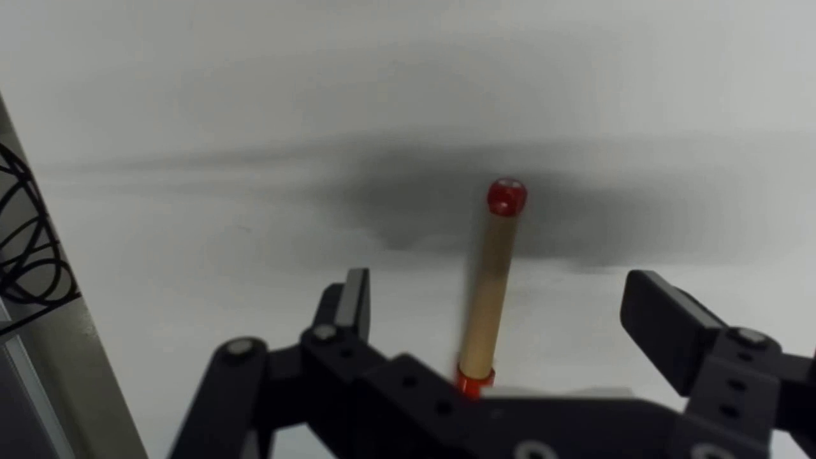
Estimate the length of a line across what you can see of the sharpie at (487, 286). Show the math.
Physical size ≈ 1.6 cm
Edge pixels: (469, 283), (506, 290)
Size in the image = √((506 - 469)² + (290 - 283)²) = 38 px
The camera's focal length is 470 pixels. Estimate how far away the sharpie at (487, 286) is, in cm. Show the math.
Distance = focal length · physical size / size in the image = 470 · 1.6 / 38 = 19.8 cm
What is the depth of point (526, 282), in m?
0.196
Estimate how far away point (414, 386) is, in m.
0.089
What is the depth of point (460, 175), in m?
0.181
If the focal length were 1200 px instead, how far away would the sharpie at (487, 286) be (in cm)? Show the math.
Distance = focal length · physical size / size in the image = 1200 · 1.6 / 38 = 50.5 cm
